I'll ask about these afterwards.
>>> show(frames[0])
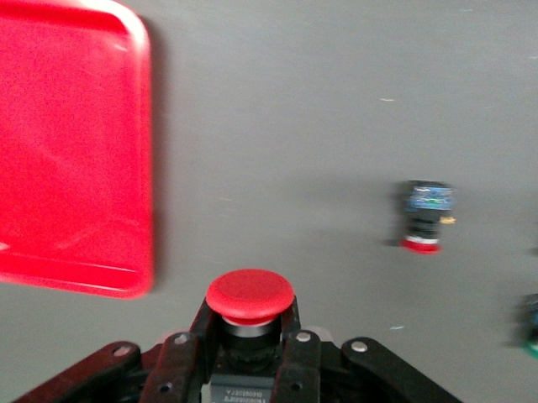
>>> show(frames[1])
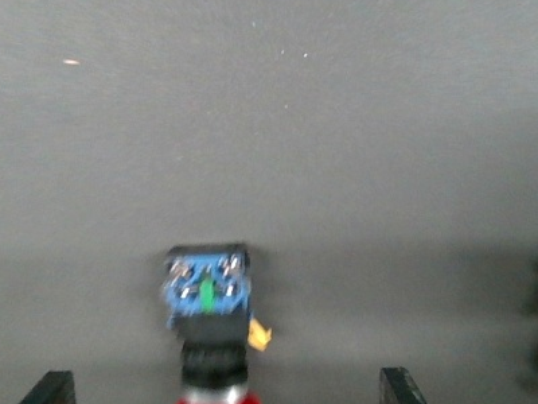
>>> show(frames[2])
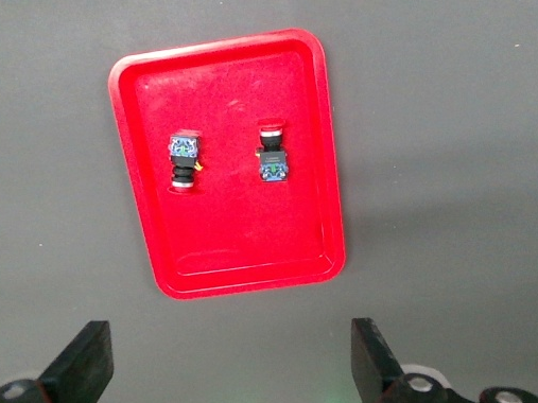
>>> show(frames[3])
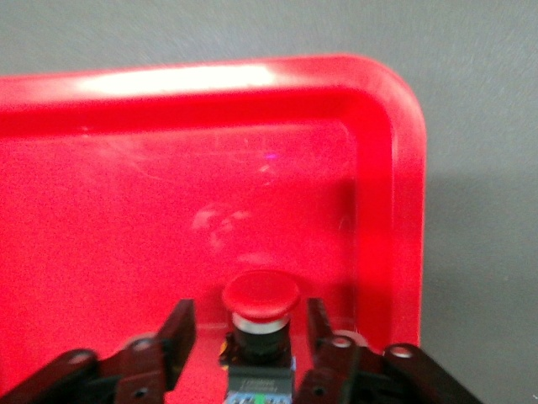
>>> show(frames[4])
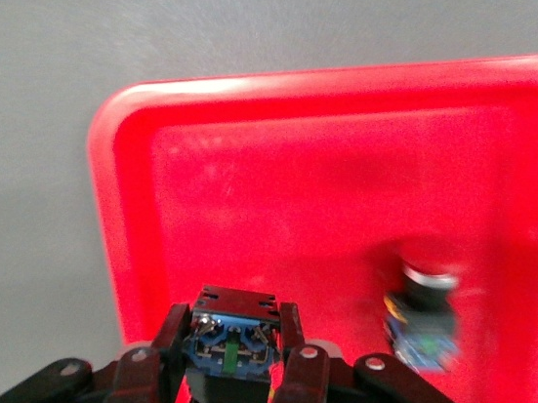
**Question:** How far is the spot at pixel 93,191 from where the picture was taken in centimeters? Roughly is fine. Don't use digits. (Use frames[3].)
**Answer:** Eighteen centimetres

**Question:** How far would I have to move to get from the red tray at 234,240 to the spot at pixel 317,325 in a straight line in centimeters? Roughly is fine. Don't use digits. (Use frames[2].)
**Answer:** Eighteen centimetres

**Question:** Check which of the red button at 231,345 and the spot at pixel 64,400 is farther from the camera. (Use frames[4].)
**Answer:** The red button at 231,345

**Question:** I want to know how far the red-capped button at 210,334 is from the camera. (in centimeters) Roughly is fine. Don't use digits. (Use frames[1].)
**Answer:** Twenty-one centimetres

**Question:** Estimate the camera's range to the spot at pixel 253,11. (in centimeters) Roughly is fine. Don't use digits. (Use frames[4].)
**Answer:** Twenty-one centimetres

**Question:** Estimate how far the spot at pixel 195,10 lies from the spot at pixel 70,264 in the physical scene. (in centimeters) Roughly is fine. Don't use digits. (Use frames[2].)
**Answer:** Thirty-nine centimetres

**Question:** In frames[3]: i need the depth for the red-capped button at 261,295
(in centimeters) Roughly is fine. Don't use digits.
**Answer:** Sixteen centimetres

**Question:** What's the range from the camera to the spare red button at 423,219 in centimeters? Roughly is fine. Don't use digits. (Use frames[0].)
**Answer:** Thirty-five centimetres

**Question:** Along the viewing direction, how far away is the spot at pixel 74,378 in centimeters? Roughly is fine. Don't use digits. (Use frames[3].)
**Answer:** Ten centimetres

